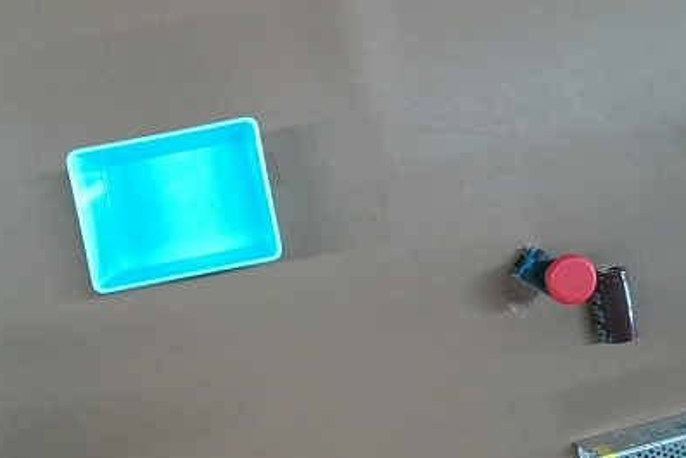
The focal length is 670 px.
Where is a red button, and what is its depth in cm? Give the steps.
Position in the image: (571, 273)
Endpoints: (553, 297), (590, 261)
Size in the image = sqrt((590 - 553)**2 + (297 - 261)**2) = 52 px
Actual size ~ 3.9 cm
Depth = focal length * actual size / size in the image = 670 * 3.9 / 52 = 50.2 cm
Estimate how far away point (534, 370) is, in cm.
58.0
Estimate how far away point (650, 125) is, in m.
0.57
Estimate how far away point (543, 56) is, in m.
0.56
